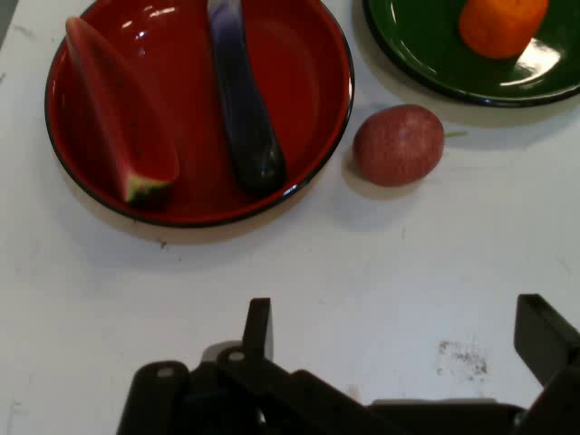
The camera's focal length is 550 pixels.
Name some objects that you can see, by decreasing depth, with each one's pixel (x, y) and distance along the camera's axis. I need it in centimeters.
- red bowl: [300, 55], 47.6 cm
- green plate: [422, 37], 47.2 cm
- orange carrot piece: [494, 29], 43.9 cm
- purple eggplant: [256, 154], 40.4 cm
- watermelon slice: [142, 154], 37.7 cm

